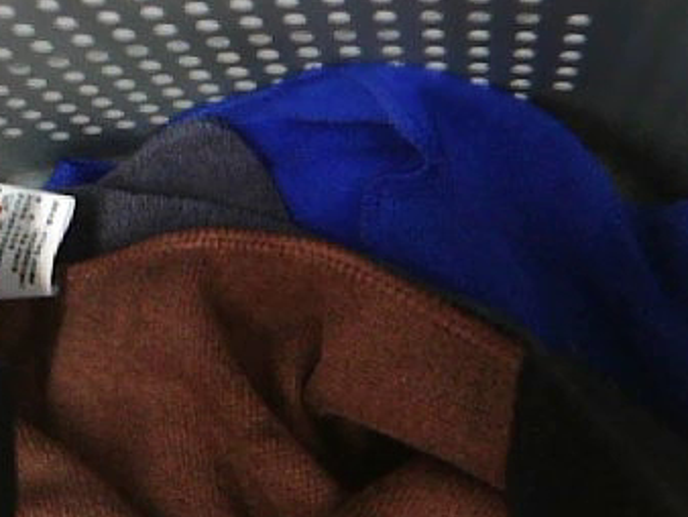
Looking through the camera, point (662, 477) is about 94mm away.
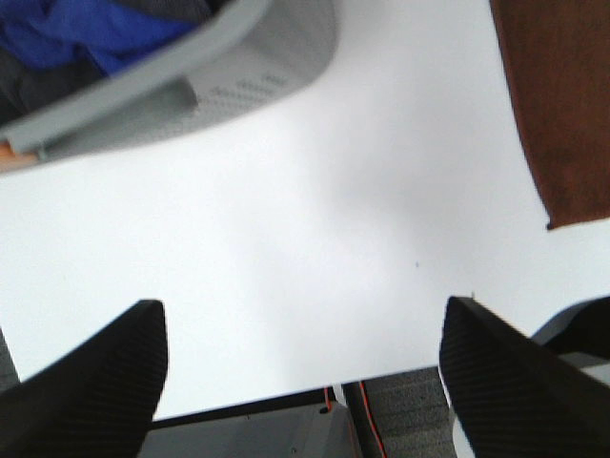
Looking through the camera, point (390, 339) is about 342mm away.
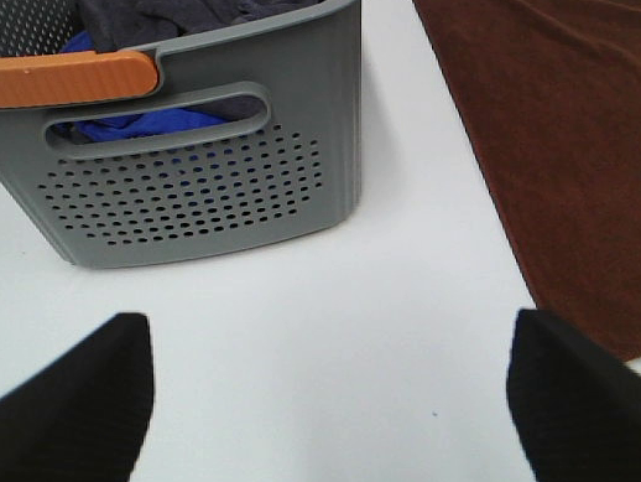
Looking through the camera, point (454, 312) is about 411mm away.
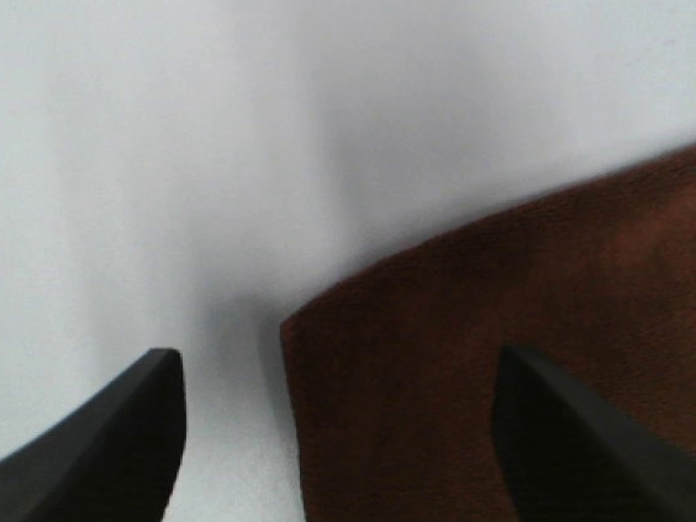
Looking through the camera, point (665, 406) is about 176mm away.
